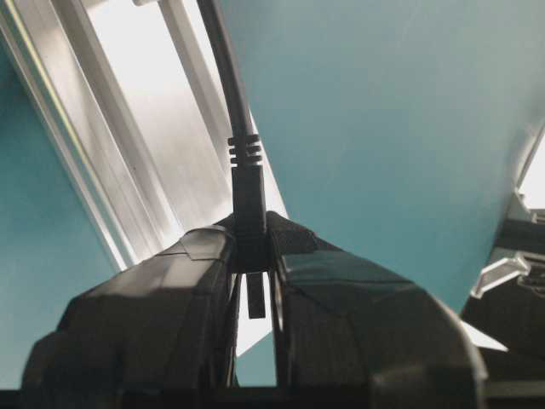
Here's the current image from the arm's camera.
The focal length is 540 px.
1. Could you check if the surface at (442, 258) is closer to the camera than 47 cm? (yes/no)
Yes.
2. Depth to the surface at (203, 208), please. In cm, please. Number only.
20.0
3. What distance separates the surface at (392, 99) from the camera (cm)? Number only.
26.5
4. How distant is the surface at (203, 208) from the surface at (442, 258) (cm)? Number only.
16.3
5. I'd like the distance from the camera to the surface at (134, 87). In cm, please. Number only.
17.6
